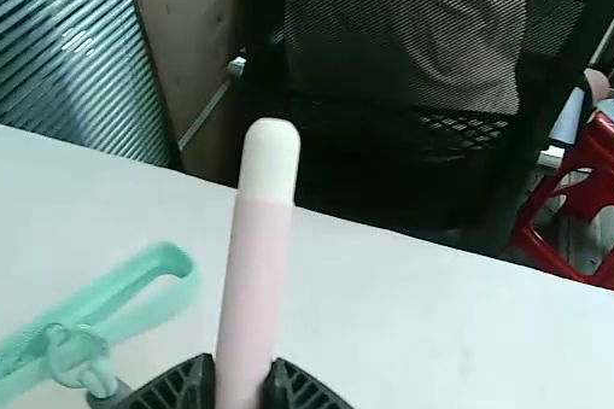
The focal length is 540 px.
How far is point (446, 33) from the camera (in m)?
0.632
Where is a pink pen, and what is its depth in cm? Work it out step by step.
Position in the image: (261, 235)
Edges: (217, 344), (271, 350)
Apparent size = √((271 − 217)² + (350 − 344)²) = 54 px
Real size ≈ 1.4 cm
Distance = focal length × real size ÷ apparent size = 540 × 1.4 ÷ 54 = 14.0 cm
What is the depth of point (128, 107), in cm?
106.5
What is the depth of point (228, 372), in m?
0.137
